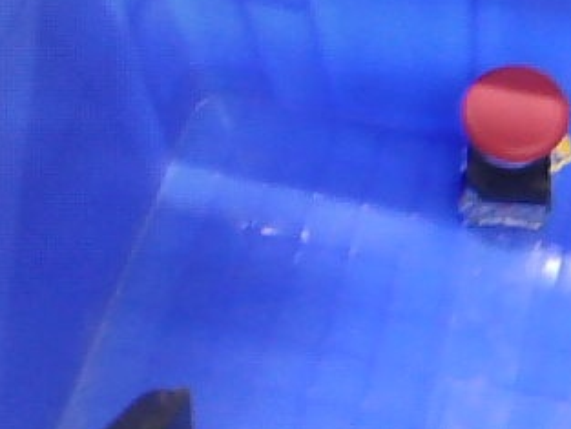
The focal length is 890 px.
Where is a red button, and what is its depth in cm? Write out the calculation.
Pixel: (517, 110)
Endpoints: (479, 78), (551, 151)
Apparent span = sqrt((551 - 479)**2 + (151 - 78)**2) = 103 px
True span ~ 3.6 cm
Distance from the camera = focal length * true span / apparent span = 890 * 3.6 / 103 = 31.1 cm
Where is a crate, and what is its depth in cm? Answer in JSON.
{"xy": [135, 143], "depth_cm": 36.3}
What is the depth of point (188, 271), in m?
0.37
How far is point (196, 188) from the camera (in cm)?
38.5
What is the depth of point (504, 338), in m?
0.35
